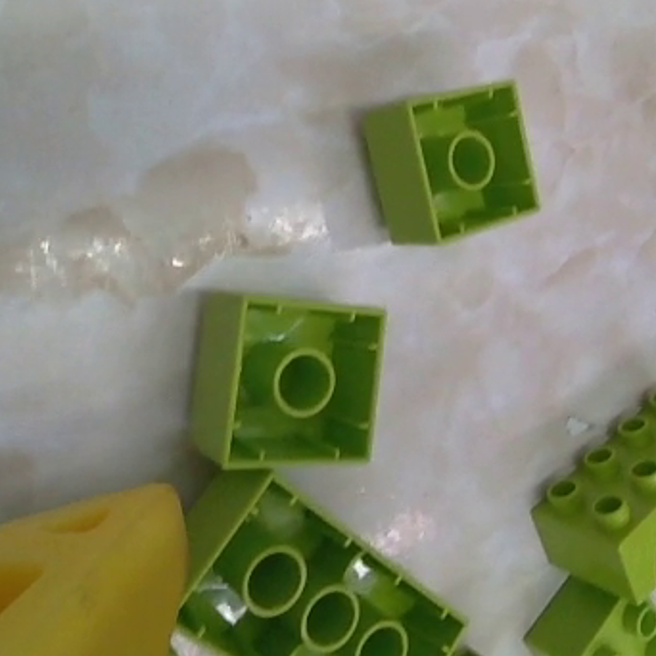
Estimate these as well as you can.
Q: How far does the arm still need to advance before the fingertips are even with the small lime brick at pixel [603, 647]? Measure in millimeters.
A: approximately 63 millimeters
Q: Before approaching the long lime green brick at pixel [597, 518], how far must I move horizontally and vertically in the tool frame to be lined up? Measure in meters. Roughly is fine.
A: right: 0.04 meters / down: 0.07 meters
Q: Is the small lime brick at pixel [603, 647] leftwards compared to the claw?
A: no
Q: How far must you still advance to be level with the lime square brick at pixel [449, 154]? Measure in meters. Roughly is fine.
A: approximately 0.09 meters
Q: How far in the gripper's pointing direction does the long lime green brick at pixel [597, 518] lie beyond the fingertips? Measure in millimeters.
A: approximately 73 millimeters
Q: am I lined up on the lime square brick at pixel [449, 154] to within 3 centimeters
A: yes
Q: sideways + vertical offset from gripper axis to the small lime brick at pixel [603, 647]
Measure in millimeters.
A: right: 48 millimeters / down: 109 millimeters
